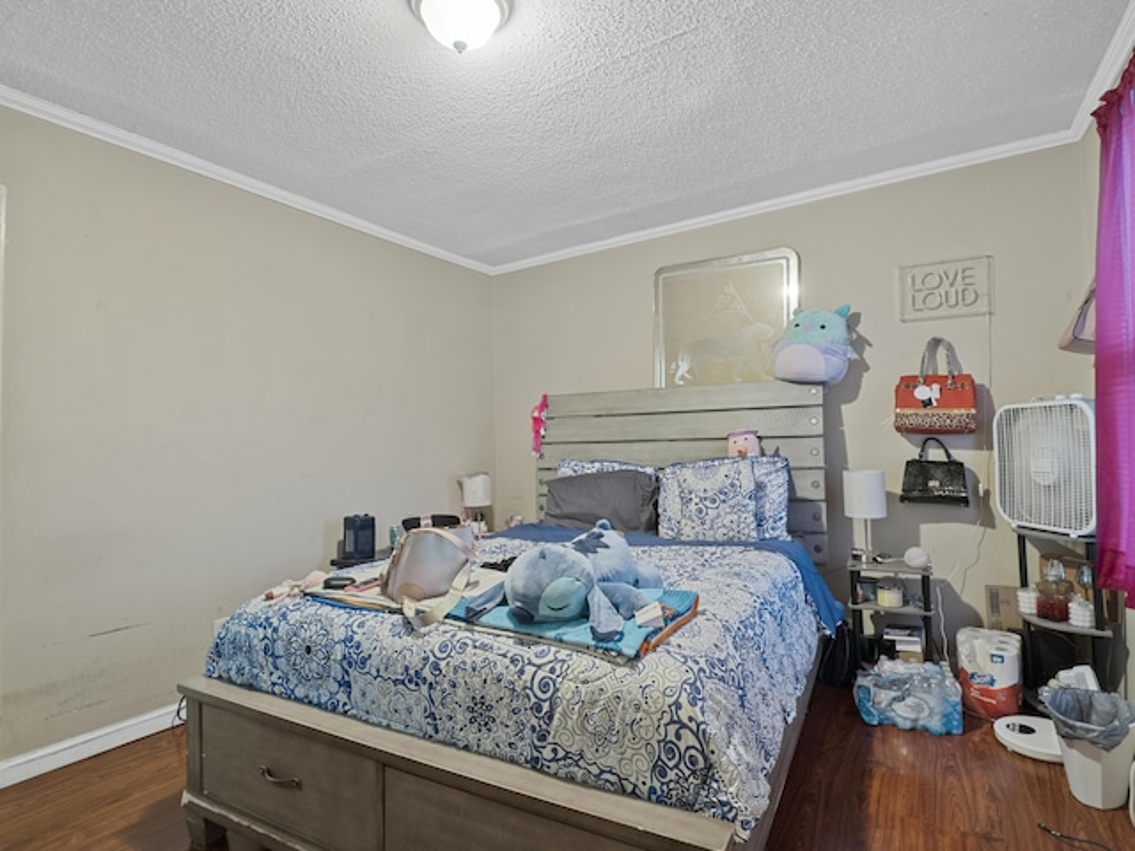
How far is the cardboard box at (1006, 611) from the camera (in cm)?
288.7
